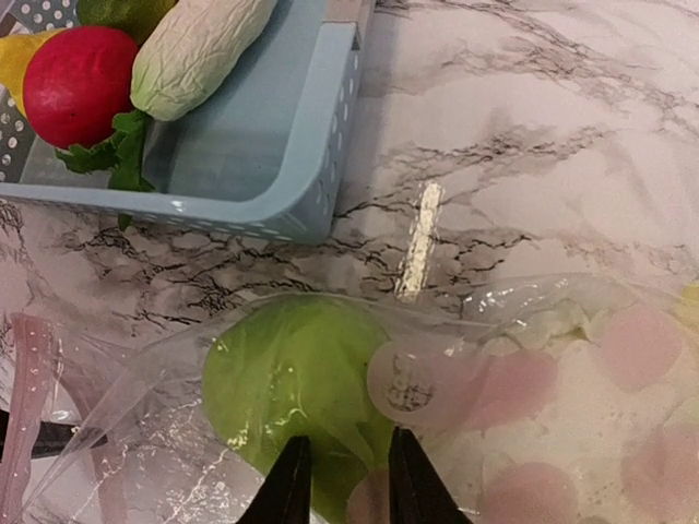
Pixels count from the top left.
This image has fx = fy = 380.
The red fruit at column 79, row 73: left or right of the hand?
left
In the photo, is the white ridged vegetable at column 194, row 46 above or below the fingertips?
above
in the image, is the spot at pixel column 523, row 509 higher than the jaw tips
no
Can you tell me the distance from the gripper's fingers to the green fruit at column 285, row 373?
roughly 2.7 centimeters
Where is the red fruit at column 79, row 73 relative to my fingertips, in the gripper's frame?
13.8 centimeters left, 10.9 centimeters up and 11.2 centimeters forward
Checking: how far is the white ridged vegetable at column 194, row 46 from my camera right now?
roughly 15.6 centimeters
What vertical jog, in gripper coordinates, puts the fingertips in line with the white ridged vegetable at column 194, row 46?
11.2 centimeters up
